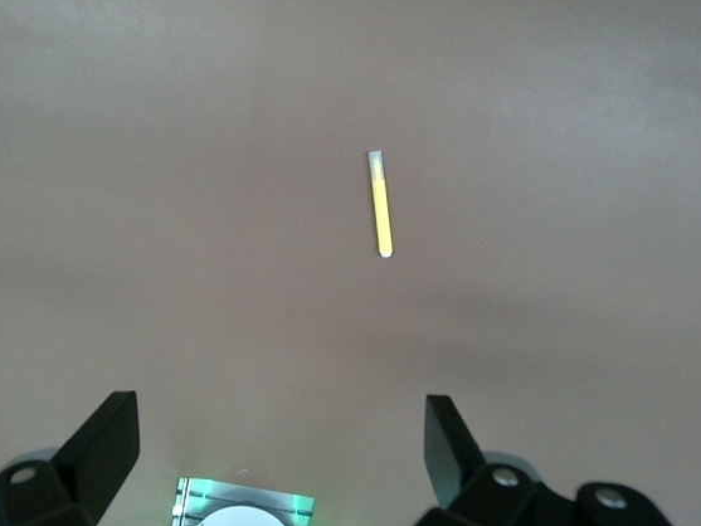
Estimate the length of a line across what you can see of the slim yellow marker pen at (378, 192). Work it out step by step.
Real span ≈ 13.4 cm
Endpoints: (374, 151), (386, 257)
Span in the image = √((386 − 374)² + (257 − 151)²) = 107 px
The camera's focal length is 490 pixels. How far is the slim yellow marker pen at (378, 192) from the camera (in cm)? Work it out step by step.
Distance from the camera = focal length × real span / span in the image = 490 × 13.4 / 107 = 61.4 cm
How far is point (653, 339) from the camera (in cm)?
64.5
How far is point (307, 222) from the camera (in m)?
0.613
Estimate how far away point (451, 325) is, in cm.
64.0
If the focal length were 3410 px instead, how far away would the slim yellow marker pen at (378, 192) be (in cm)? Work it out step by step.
Distance from the camera = focal length × real span / span in the image = 3410 × 13.4 / 107 = 427.0 cm
